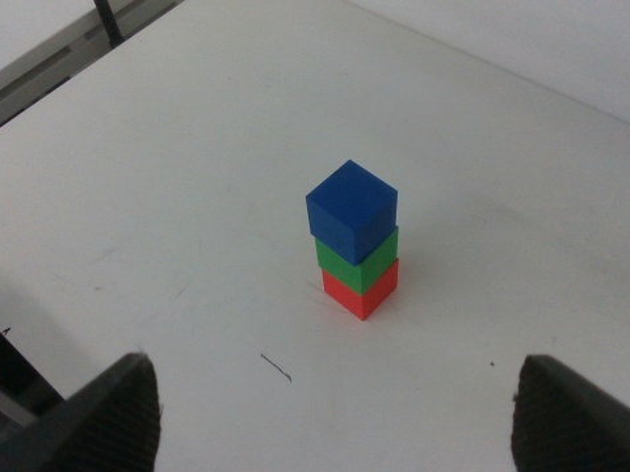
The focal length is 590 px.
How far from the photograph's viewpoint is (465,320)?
536 mm

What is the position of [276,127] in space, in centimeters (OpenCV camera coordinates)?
(-4.6, -12.8, 69.8)

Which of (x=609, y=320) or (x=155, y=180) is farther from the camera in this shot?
(x=155, y=180)

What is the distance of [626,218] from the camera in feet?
1.937

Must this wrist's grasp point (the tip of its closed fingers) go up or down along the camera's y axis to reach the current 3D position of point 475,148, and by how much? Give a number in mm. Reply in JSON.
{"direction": "up", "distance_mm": 128}

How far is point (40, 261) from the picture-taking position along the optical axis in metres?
0.608

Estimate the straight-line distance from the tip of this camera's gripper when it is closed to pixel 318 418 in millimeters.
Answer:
392

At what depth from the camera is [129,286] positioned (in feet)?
1.911

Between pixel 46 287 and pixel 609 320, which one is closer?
pixel 609 320

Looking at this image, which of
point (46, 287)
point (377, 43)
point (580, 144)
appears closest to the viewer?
point (46, 287)

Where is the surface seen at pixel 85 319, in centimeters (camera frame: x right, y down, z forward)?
(-22.0, 8.0, 56.3)

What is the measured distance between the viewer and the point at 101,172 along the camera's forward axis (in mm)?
676

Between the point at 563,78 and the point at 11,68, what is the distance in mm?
713

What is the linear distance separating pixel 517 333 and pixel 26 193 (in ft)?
1.768

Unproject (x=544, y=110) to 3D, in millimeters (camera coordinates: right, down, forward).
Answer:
(259, -142, 683)

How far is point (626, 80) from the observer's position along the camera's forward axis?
640mm

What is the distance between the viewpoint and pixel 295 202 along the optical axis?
63.0cm

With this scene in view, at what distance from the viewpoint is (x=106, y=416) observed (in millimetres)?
91

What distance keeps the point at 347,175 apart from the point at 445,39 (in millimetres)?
393

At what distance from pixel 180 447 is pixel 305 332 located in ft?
0.472

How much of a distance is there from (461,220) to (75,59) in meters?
0.639

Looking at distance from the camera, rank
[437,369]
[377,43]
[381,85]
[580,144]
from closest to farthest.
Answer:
[437,369] → [580,144] → [381,85] → [377,43]

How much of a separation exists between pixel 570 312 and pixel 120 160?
0.502 m

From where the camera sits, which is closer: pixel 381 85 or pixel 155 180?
pixel 155 180

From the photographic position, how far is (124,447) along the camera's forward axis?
0.322 ft

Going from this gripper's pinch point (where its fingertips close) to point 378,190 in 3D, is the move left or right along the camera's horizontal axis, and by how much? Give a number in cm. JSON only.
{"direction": "right", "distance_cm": 4.4}

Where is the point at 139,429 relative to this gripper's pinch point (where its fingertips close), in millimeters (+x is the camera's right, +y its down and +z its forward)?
(-35, 2, -14)
